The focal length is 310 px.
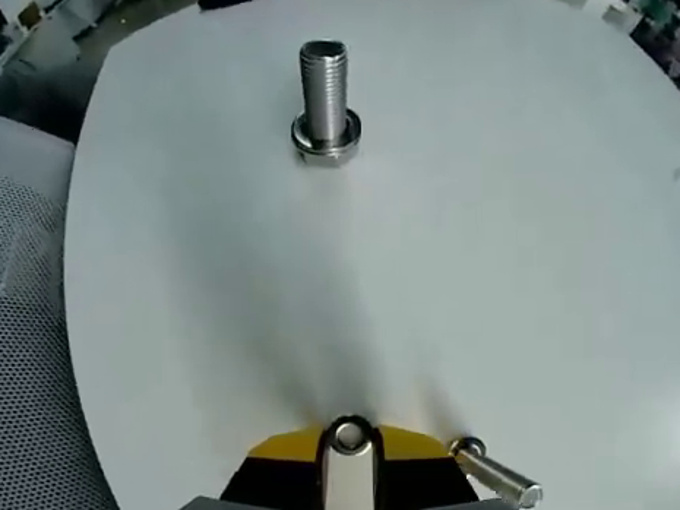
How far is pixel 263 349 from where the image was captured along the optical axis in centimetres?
12.9

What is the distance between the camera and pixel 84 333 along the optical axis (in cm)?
13.0

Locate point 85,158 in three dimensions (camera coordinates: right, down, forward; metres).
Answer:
(-0.203, -0.087, 0.179)

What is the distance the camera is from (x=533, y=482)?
0.056 metres

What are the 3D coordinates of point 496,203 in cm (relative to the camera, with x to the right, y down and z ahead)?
(8.7, -3.1, 15.6)

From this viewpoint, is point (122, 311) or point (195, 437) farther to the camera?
point (122, 311)

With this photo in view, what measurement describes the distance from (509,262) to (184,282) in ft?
0.542

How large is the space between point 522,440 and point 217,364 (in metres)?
0.152

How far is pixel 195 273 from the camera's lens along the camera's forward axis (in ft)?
0.465

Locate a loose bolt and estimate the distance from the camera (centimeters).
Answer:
(493, 474), 7.2 centimeters

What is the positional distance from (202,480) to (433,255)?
6.13 inches

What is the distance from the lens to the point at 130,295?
5.42 inches

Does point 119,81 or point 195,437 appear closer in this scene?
point 195,437

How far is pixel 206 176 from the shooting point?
163mm

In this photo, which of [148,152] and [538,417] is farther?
[148,152]

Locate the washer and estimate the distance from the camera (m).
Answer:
(350, 436), 0.114 m

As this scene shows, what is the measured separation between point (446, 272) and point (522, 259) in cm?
4.7

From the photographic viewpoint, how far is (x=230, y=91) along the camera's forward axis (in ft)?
0.627

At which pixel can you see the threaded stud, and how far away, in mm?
(323, 95), 125 mm

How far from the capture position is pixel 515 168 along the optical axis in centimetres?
16.7

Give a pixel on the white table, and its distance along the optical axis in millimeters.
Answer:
[549, 234], 151 millimeters
